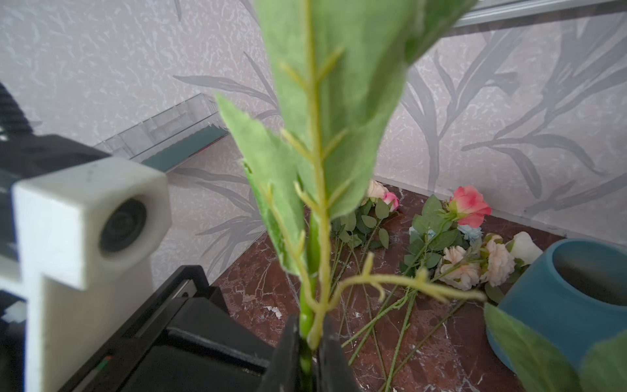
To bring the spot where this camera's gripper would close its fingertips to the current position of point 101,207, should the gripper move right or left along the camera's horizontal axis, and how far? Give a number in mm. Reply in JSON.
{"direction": "left", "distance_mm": 56}

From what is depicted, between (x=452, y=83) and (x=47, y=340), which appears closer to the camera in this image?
(x=47, y=340)

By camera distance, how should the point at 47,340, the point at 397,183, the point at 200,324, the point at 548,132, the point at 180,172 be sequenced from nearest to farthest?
the point at 47,340 < the point at 200,324 < the point at 548,132 < the point at 180,172 < the point at 397,183

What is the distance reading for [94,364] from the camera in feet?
0.291

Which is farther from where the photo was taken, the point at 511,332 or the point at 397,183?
the point at 397,183

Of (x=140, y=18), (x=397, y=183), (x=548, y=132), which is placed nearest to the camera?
(x=548, y=132)

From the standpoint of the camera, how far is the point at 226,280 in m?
0.625

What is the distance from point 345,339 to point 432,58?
557 millimetres

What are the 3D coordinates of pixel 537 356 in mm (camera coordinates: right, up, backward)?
(105, -67, -99)

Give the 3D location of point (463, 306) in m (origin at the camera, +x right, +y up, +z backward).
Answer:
(0.295, -0.191, -0.410)

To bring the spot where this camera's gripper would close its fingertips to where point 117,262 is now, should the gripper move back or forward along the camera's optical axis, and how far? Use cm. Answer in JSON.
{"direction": "back", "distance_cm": 2.2}

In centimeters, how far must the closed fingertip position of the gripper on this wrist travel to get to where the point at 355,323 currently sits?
41.2

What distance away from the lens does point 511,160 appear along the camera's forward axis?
461 millimetres

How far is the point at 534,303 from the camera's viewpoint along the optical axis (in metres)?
0.252

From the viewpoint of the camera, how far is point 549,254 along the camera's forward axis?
232mm

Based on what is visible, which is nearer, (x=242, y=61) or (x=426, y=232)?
(x=426, y=232)

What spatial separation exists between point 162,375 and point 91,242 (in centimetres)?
5.7

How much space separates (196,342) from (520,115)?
0.582m

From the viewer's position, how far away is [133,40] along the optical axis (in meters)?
0.433

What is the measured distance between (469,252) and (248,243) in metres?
0.616

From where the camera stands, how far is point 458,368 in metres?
0.354

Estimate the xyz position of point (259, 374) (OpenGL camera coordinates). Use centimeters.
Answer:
(-1.9, -7.0, -9.3)

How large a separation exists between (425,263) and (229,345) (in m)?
0.456

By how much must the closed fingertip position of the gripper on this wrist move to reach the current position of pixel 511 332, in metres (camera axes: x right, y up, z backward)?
(0.100, -0.010, -0.011)

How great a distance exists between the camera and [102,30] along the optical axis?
1.319 feet

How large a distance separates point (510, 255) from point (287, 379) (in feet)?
1.574

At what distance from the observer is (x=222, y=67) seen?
0.555 m
